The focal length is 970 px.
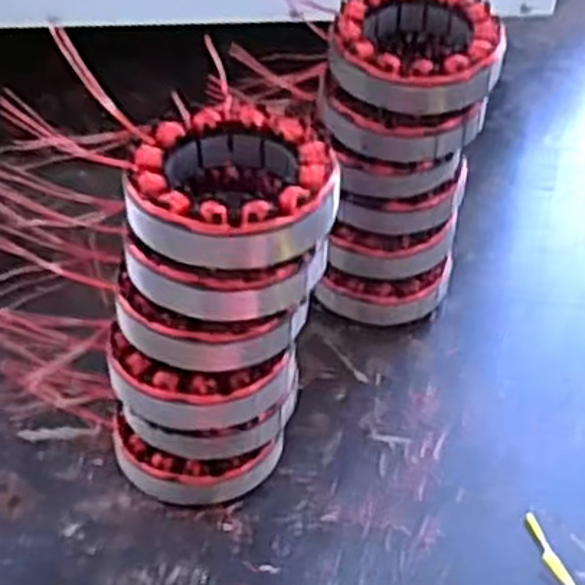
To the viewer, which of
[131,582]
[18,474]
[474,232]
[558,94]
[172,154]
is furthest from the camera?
[558,94]

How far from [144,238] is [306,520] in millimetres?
182

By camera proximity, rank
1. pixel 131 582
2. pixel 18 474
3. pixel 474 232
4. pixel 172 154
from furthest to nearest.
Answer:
pixel 474 232, pixel 18 474, pixel 131 582, pixel 172 154

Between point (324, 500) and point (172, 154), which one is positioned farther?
point (324, 500)

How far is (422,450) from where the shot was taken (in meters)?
0.53

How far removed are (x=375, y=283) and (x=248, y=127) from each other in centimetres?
18.1

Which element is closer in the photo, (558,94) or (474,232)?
(474,232)

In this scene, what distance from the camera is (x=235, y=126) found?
42.7 cm

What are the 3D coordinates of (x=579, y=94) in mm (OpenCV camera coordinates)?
(233, -160, 781)

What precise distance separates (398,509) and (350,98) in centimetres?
21.3

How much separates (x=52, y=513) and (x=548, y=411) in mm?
277

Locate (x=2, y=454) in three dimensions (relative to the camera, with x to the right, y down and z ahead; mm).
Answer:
(-155, 87, 521)

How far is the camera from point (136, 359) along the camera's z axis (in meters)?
0.45

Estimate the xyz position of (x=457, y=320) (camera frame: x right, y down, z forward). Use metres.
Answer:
(0.103, 0.018, 0.602)

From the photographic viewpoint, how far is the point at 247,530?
0.49m

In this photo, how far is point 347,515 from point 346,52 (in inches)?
9.19

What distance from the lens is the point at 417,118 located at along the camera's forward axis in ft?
1.62

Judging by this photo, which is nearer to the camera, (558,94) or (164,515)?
(164,515)

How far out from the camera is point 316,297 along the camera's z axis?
0.61 metres

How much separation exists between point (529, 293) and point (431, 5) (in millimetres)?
201

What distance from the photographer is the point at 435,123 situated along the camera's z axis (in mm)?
497

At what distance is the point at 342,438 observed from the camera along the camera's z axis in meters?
0.53

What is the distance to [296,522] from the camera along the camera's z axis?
19.37 inches
